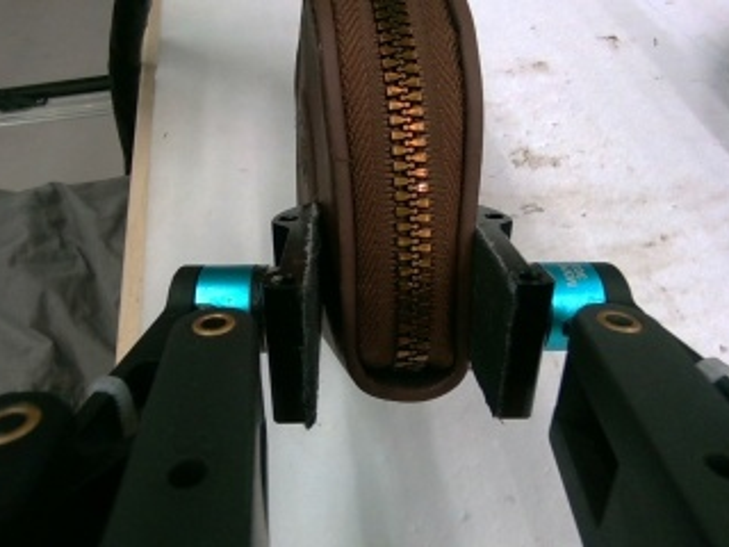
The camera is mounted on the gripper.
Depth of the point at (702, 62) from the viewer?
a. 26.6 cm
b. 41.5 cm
a.
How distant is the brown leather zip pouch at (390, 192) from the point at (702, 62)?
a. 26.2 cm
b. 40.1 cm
a.
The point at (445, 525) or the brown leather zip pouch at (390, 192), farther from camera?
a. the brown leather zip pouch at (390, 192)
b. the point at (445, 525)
b.
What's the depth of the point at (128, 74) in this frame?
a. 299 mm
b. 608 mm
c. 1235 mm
a.
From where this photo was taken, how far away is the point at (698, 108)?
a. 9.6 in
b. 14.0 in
a.
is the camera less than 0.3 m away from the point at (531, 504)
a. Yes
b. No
a.
